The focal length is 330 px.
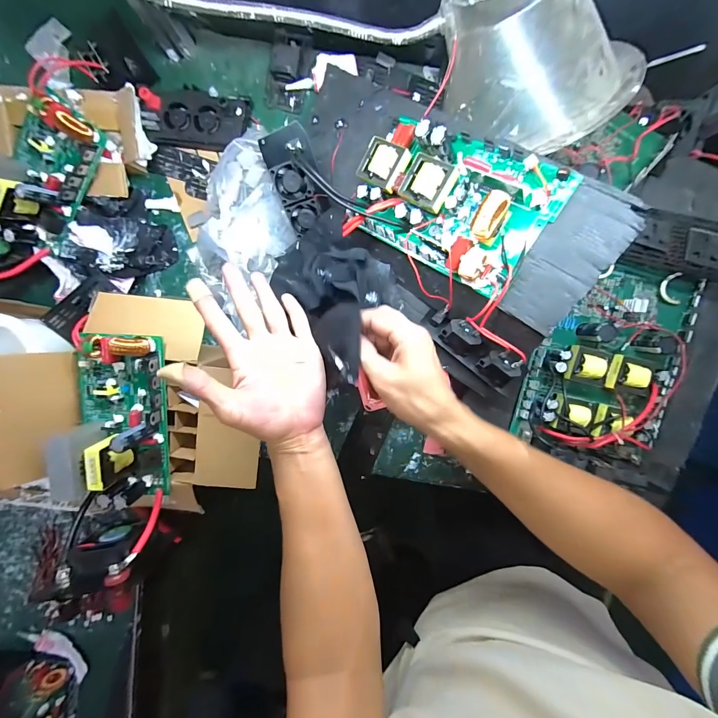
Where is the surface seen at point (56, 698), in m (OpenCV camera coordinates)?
(-0.566, 0.635, 0.611)

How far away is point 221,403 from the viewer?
266 millimetres

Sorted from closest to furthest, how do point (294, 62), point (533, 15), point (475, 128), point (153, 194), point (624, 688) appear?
1. point (624, 688)
2. point (533, 15)
3. point (475, 128)
4. point (294, 62)
5. point (153, 194)

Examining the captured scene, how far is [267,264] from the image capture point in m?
0.427

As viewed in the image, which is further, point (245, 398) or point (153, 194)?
point (153, 194)

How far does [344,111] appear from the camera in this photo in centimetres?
41.8

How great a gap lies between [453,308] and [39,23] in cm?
67.3

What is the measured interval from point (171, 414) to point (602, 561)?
1.507ft

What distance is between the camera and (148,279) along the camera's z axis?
495mm

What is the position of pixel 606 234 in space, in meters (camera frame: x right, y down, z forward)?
(0.221, -0.111, 0.291)

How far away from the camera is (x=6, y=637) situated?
59.1 centimetres

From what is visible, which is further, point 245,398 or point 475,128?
point 475,128

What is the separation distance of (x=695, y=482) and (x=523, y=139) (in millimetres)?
1470

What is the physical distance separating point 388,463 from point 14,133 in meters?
0.676

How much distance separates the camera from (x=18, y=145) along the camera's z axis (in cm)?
41.6

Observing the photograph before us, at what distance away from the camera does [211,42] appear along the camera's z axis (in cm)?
44.4

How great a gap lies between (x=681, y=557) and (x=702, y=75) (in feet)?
2.071

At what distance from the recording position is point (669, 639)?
251 millimetres

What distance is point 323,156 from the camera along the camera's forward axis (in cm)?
43.4

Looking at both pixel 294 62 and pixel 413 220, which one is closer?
pixel 413 220

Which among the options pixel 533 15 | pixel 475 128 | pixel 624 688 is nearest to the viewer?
pixel 624 688

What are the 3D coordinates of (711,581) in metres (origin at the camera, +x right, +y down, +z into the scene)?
(0.261, 0.165, 0.242)

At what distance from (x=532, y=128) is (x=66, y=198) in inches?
21.85
